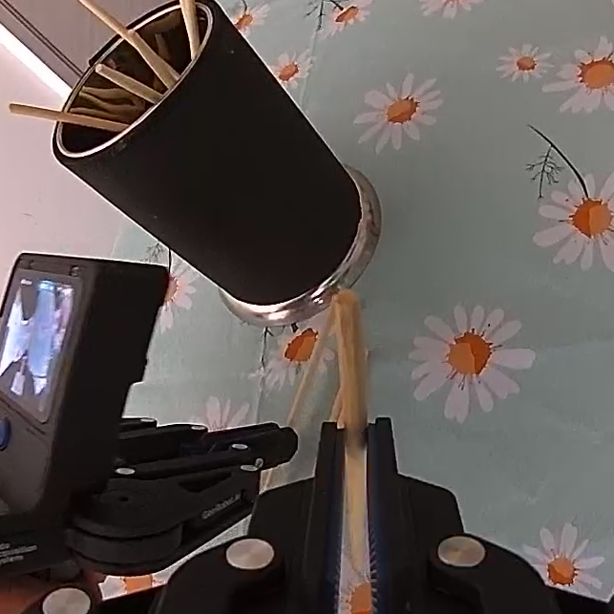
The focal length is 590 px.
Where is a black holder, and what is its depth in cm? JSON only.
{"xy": [225, 172], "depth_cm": 25.9}
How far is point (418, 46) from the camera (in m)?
0.411
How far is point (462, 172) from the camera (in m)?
0.342
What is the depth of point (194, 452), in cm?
24.9
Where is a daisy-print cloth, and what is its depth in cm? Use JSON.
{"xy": [438, 26], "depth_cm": 41.2}
